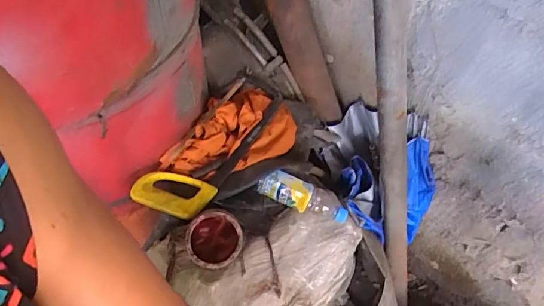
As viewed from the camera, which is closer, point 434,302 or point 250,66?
point 250,66

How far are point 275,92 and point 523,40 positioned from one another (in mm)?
521

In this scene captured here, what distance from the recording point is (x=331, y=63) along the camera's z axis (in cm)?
115.3

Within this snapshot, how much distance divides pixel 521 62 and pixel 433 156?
0.347 m

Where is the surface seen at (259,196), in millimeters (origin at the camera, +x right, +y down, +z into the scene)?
(-26, 92, 931)

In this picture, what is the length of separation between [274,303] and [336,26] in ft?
2.198

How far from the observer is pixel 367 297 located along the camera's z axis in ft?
4.570

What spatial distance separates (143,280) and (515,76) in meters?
0.790

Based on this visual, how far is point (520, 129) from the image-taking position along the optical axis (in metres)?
0.870

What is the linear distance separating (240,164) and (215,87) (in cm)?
24.7

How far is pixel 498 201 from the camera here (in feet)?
3.325

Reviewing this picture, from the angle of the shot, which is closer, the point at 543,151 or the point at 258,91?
the point at 543,151

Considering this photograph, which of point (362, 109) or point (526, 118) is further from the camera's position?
point (362, 109)

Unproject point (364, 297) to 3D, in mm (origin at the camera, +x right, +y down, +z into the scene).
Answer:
(294, 462, 1393)

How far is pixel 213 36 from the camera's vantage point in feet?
3.529

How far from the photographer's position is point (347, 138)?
114.8 cm

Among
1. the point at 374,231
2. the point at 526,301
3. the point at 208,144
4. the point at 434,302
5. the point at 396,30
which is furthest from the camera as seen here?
the point at 434,302

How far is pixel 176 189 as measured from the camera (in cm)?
86.8

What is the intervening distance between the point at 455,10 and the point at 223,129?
51.7 cm

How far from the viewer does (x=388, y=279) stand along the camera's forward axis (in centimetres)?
98.7

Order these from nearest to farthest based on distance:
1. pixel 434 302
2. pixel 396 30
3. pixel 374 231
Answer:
pixel 396 30, pixel 374 231, pixel 434 302

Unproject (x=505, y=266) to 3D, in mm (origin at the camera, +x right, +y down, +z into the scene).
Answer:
(595, 289, 1114)

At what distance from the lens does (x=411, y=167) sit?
108.5 centimetres
